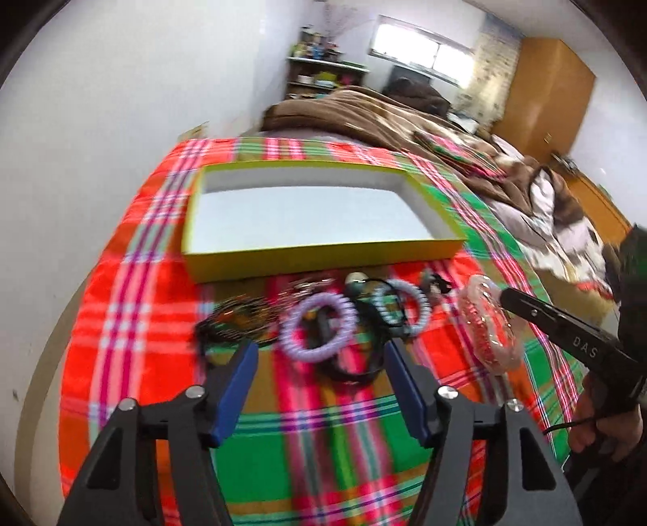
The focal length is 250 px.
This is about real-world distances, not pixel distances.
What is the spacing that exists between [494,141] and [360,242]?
2.141 m

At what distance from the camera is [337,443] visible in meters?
0.126

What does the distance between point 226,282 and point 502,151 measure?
2148 millimetres

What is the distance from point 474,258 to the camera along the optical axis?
0.886 ft

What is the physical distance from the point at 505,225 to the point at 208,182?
739 millimetres

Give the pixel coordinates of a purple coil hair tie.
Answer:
[317, 325]

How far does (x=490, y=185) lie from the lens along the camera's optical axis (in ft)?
1.983

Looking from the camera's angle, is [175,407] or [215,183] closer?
[175,407]

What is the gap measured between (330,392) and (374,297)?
84 millimetres

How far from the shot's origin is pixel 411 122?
941 mm

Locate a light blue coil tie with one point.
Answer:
[404,311]

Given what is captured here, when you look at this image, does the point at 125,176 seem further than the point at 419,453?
Yes

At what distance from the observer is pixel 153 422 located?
0.057 meters

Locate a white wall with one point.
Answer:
(101, 121)

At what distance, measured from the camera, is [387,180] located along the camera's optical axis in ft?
1.065

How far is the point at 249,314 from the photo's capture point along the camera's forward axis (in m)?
0.170

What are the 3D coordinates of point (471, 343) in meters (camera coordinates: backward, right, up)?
(-0.189, 0.137, -0.059)

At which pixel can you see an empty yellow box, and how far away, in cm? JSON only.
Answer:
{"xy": [194, 259], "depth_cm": 16.1}

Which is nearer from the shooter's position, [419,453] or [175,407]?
[175,407]

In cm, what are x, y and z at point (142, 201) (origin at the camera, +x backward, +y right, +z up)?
(-23.4, -21.4, 9.2)

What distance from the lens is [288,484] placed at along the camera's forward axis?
104 millimetres
